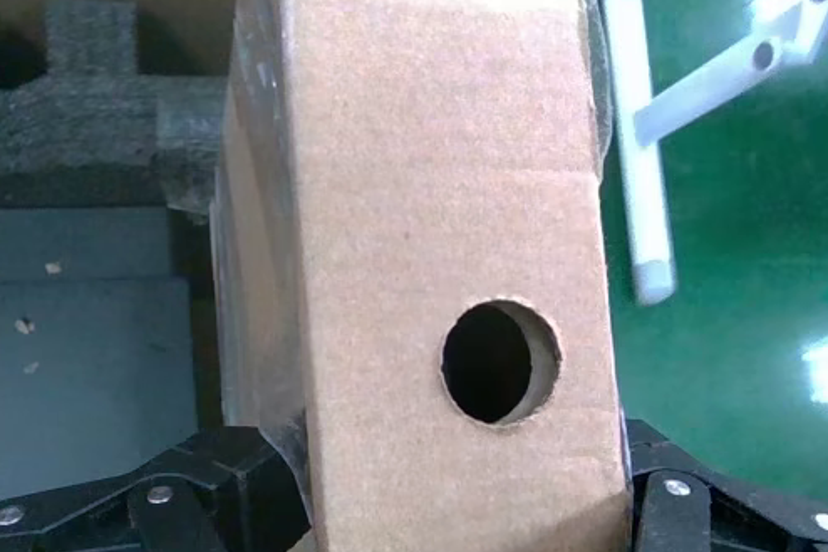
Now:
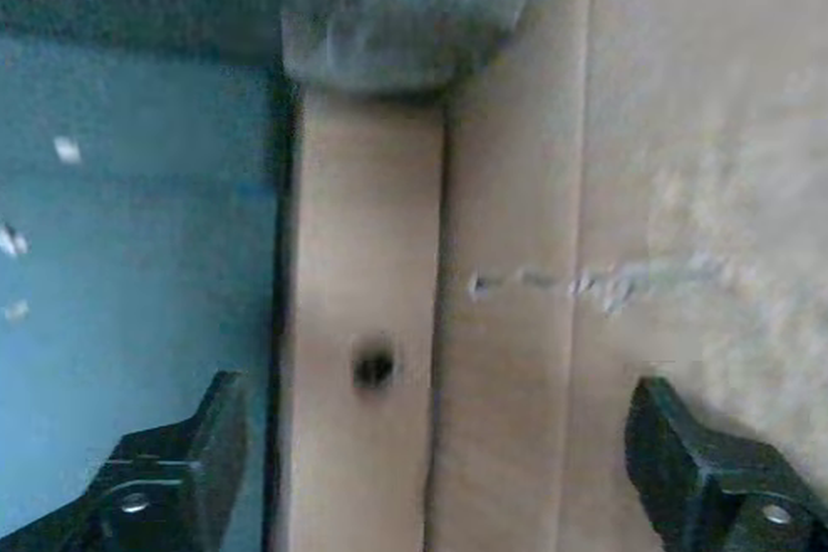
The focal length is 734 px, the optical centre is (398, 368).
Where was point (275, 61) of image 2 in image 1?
[165, 203]
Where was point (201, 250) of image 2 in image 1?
[142, 319]
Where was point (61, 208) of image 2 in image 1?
[53, 304]
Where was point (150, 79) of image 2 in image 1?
[99, 220]
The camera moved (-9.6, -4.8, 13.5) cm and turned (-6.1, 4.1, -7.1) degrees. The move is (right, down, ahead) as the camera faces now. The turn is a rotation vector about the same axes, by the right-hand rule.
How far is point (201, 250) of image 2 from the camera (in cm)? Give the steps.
In image 1: (142, 319)
Lens distortion: small
Without the rotation = (142, 319) rotated by (6.1, -4.1, 7.1) degrees = (90, 201)
Parallax in x = 90 - 201 = -111 px
Pixels from centre = 90 - 398 = -308 px
Depth = (focal length * move right - pixels from centre * move ahead) / parallax = (734 * (-9.6) - (-308) * 13.5) / (-111) = (-7046.4 - (-4158)) / (-111) = -2888.4 / (-111) = 26.0 cm
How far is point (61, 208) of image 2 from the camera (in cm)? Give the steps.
In image 1: (53, 304)
Lens distortion: small
Without the rotation = (53, 304) rotated by (6.1, -4.1, 7.1) degrees = (-4, 172)
Parallax in x = -4 - 61 = -65 px
Pixels from centre = -4 - 398 = -402 px
Depth = (focal length * move right - pixels from centre * move ahead) / parallax = (734 * (-9.6) - (-402) * 13.5) / (-65) = (-7046.4 - (-5427)) / (-65) = -1619.4 / (-65) = 24.9 cm
